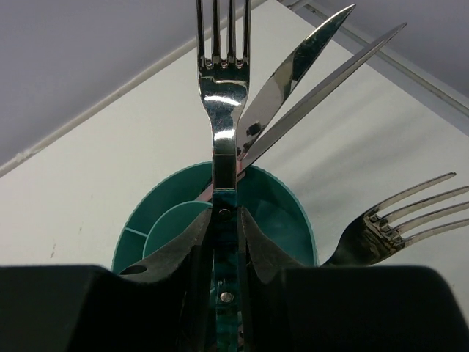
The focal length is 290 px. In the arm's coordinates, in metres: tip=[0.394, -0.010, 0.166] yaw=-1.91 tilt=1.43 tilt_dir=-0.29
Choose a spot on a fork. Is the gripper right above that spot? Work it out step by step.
Fork: at (223, 77)
Spot straight below the gripper: (225, 215)
Offset right in the image ≈ 0.016 m
Offset up in the image ≈ 0.049 m
Image right, in the arm's axes = (cos(yaw), sin(yaw)) = (cos(-1.91), sin(-1.91)) = (-0.333, -0.943)
Image up, in the arm's axes = (-sin(yaw), cos(yaw)) = (0.943, -0.333)
Move = offset right × image right + offset up × image up = 0.016 × (-0.333, -0.943) + 0.049 × (0.943, -0.333) = (0.041, -0.031) m
Target = tip + move = (0.394, -0.010) + (0.041, -0.031) = (0.435, -0.041) m
Distance to move = √(0.041² + (-0.031)²) = 0.051 m
Lined up (within 0.02 m)? 0.051 ≥ 0.02, so no
